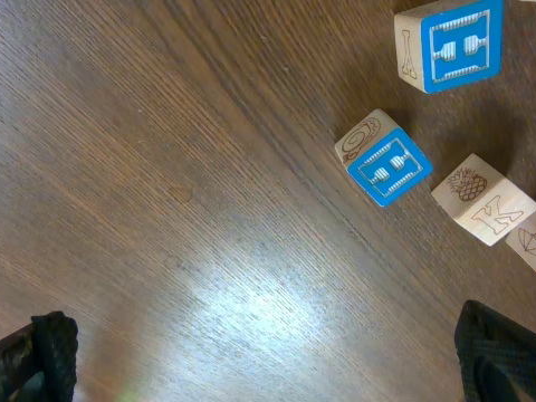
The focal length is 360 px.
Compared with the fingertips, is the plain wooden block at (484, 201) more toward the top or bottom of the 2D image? The plain wooden block at (484, 201) is nearer the top of the 2D image than the fingertips.
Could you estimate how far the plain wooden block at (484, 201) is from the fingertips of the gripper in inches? The gap is 5.5in.
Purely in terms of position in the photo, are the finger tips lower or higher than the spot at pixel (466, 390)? The finger tips are higher in the photo.
